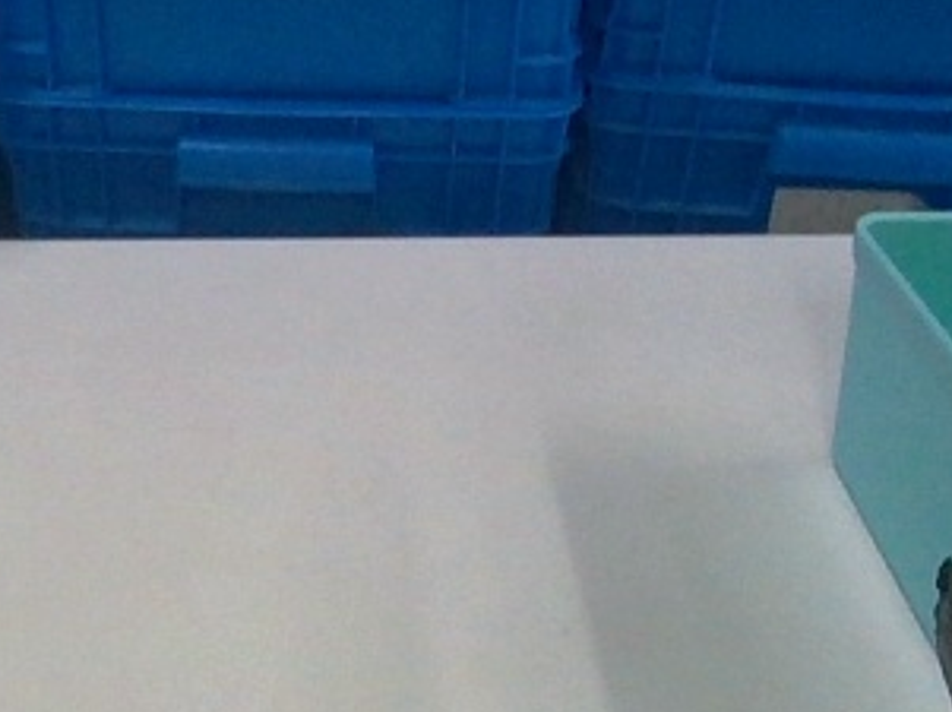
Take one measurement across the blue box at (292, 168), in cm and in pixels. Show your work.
True span ≈ 28.8 cm
Edges: (9, 162), (556, 175)
Span in pixels = √((556 − 9)² + (175 − 162)²) = 547 px
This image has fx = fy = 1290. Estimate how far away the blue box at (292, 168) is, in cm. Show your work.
Distance from the camera = focal length × true span ÷ span in pixels = 1290 × 28.8 ÷ 547 = 67.9 cm
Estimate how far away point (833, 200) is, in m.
0.701
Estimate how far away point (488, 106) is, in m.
0.651
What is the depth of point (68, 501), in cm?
47.0
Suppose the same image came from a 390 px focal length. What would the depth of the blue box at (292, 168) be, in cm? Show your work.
Distance from the camera = focal length × true span ÷ span in pixels = 390 × 28.8 ÷ 547 = 20.5 cm
